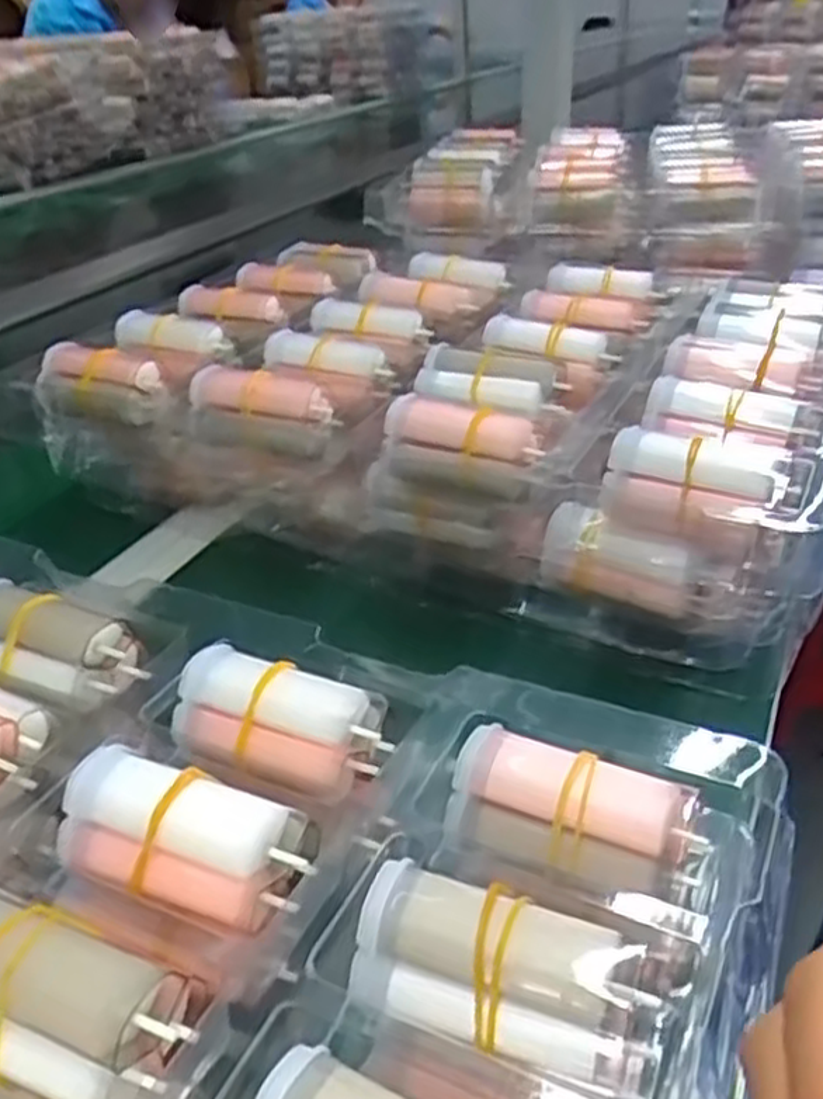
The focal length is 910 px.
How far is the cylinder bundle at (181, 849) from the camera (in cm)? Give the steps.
Edges: (66, 781), (306, 867)
Physical size ~ 6.9 cm
Size in the image = sqrt((306 - 66)**2 + (867 - 781)**2) = 255 px
Distance = focal length * physical size / size in the image = 910 * 6.9 / 255 = 24.6 cm
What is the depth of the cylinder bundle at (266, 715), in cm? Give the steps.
Edges: (178, 685), (372, 757)
Physical size ~ 6.4 cm
Size in the image = sqrt((372 - 178)**2 + (757 - 685)**2) = 207 px
Distance = focal length * physical size / size in the image = 910 * 6.4 / 207 = 28.1 cm
